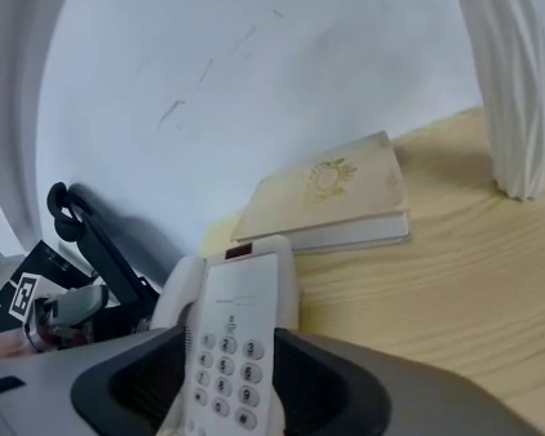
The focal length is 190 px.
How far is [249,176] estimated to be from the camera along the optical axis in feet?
1.264

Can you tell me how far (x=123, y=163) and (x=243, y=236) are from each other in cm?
38.8

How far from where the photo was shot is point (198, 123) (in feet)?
1.058

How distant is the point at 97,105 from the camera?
29.2 centimetres

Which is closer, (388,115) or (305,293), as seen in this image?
(305,293)

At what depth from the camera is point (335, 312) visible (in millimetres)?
183

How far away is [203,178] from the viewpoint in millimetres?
404

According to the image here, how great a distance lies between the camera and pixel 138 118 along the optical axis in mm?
317

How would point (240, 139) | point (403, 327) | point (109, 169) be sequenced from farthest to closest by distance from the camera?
point (109, 169) > point (240, 139) > point (403, 327)

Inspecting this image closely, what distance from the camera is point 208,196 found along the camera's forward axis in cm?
43.6

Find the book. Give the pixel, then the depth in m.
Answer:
[332,201], 0.217 m

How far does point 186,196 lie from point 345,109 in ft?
1.239

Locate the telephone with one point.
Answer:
[235,351]

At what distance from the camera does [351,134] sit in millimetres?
304

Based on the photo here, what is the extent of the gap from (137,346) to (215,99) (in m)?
0.347

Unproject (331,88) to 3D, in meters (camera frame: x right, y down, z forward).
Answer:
(0.091, -0.189, 0.264)

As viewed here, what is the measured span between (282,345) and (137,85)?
1.441ft

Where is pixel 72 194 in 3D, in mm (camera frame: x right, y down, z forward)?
(-701, -107, 480)

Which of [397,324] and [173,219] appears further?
[173,219]
